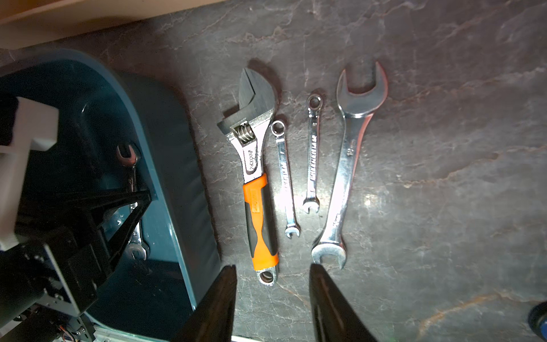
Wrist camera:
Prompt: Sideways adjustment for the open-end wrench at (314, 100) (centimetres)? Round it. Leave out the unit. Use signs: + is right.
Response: 3

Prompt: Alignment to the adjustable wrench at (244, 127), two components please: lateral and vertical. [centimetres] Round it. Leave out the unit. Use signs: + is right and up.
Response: -2, 4

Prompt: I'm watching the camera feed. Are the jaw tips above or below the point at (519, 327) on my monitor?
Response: above

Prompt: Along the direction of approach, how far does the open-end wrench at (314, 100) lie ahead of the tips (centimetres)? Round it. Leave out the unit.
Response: 10

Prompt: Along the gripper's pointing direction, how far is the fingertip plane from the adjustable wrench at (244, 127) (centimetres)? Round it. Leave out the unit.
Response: 10

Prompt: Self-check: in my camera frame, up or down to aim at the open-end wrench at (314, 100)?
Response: up

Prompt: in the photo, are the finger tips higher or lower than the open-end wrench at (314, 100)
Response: lower

